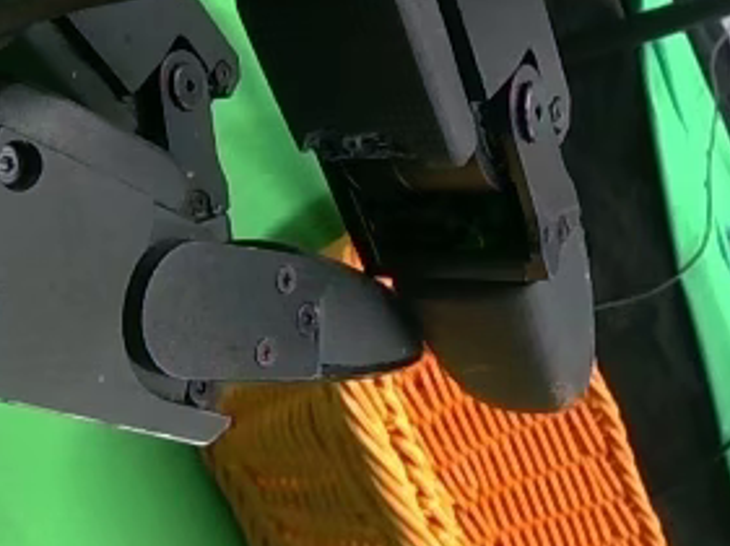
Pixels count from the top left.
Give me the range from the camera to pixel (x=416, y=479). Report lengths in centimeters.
29.5cm
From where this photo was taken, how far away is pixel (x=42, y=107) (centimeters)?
9.3cm
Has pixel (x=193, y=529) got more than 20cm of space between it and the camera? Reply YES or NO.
YES
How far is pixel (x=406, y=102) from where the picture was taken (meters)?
0.109m
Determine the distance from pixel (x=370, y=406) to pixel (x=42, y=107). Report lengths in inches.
8.0in
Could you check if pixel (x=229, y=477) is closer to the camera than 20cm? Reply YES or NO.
NO
